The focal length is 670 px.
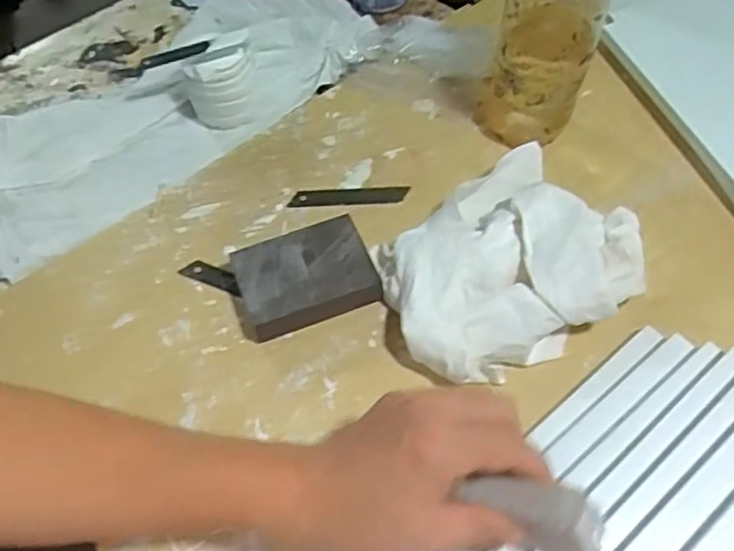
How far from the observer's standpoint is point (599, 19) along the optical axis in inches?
18.84

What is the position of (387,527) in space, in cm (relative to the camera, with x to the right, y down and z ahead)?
(1.0, 12.7, 33.8)

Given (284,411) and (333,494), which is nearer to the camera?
(333,494)

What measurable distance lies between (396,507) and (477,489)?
0.05 m

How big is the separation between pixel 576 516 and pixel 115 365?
1.100 feet

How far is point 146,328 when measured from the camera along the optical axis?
508mm

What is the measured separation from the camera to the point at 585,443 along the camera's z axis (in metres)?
0.41

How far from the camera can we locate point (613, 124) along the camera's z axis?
600 mm

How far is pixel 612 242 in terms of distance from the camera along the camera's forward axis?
486mm

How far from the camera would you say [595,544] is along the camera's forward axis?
0.34 meters

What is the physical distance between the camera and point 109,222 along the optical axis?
576 mm

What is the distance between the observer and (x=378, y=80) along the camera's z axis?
63.8cm

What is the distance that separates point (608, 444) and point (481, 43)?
1.206 feet

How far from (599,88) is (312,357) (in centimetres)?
37.3

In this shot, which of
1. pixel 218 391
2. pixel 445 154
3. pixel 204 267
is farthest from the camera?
pixel 445 154

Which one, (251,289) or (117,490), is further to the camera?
(251,289)

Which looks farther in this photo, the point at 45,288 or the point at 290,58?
the point at 290,58

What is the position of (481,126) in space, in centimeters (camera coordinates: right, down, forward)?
(10.2, -13.3, 60.1)

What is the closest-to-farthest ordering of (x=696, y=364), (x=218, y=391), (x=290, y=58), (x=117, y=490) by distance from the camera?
1. (x=117, y=490)
2. (x=696, y=364)
3. (x=218, y=391)
4. (x=290, y=58)

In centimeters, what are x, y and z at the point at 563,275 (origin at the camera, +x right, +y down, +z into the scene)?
(13.0, 0.0, 45.0)

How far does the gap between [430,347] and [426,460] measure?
4.96 inches

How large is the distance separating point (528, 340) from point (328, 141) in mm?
260

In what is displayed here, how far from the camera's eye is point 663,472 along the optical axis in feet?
1.23
